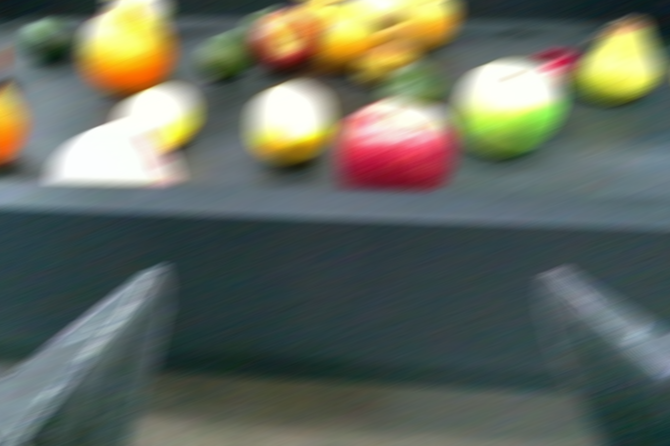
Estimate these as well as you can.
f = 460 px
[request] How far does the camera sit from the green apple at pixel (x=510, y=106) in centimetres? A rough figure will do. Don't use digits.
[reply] thirty-eight centimetres
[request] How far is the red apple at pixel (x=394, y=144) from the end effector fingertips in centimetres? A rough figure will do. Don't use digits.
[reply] twenty-one centimetres
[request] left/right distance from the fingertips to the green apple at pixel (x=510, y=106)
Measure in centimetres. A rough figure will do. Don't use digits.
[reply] fifteen centimetres to the right
